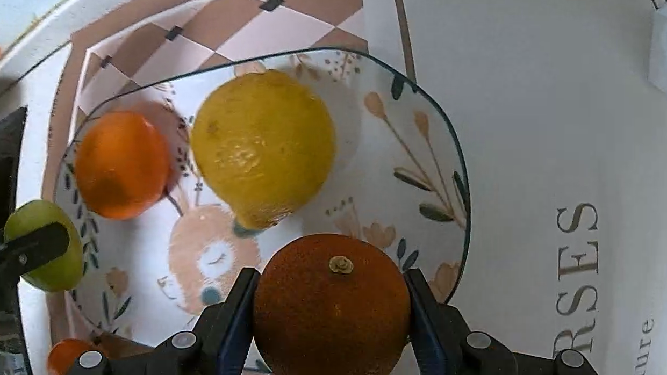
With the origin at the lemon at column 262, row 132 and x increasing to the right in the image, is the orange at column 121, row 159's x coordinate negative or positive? negative
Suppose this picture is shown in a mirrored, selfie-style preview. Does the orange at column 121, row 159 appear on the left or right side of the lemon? right
